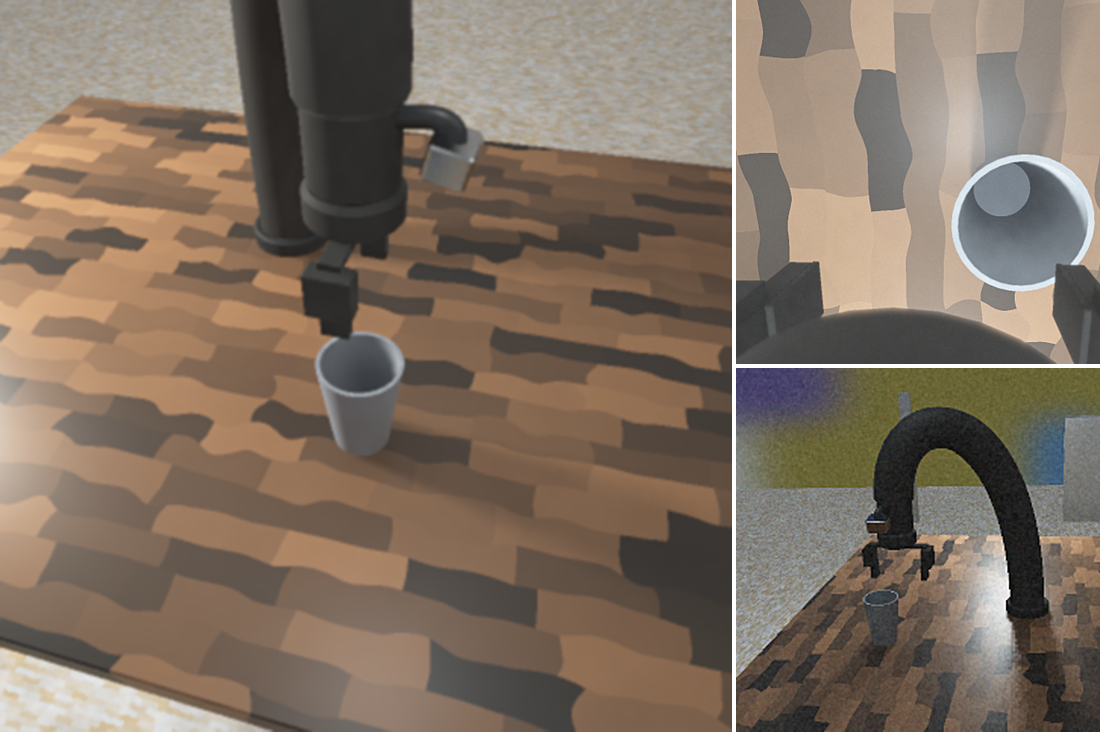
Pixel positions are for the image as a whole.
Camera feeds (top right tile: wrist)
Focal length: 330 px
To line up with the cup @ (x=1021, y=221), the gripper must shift right.
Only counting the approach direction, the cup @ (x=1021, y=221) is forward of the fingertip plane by 10.9 cm.
